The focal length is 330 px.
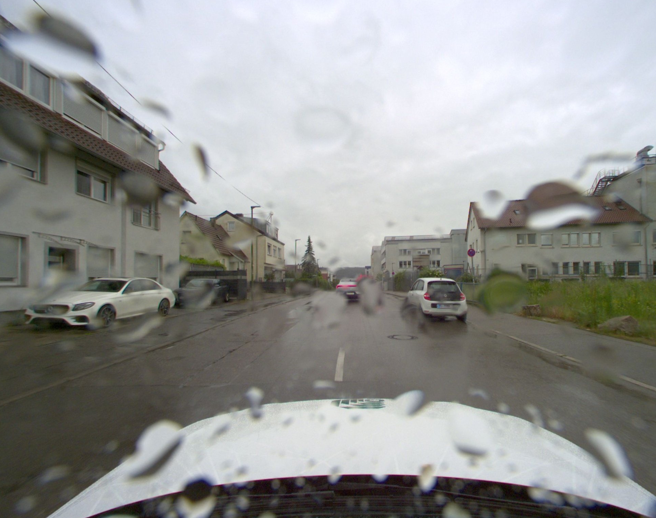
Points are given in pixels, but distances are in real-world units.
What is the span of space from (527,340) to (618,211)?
3743 centimetres

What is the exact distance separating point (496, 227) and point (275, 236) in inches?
1101

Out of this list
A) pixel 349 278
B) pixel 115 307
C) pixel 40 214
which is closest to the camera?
pixel 115 307

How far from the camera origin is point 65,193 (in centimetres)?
1265

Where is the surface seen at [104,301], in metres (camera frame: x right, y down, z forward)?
(-6.38, 1.23, 9.99)

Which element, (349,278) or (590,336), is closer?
(590,336)

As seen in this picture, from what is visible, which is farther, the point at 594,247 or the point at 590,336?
the point at 594,247

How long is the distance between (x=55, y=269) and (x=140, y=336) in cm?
633

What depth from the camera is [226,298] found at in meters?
20.2

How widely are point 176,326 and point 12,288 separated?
4.88m

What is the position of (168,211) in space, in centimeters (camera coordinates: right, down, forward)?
(-877, -254, 1930)

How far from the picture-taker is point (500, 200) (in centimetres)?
4027

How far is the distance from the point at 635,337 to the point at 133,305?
14030 millimetres

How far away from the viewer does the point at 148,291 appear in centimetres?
1209

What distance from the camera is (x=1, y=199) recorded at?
1046 cm

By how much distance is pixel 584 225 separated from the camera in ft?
108

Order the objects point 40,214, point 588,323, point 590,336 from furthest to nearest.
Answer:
point 40,214
point 588,323
point 590,336

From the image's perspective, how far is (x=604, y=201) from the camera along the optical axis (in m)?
35.7

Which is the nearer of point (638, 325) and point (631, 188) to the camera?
point (638, 325)

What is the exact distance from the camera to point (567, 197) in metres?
37.8

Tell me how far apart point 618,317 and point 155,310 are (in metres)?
14.5

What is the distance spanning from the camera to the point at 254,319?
12389mm

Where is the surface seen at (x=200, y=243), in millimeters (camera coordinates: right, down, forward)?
(-11663, -1310, 31671)
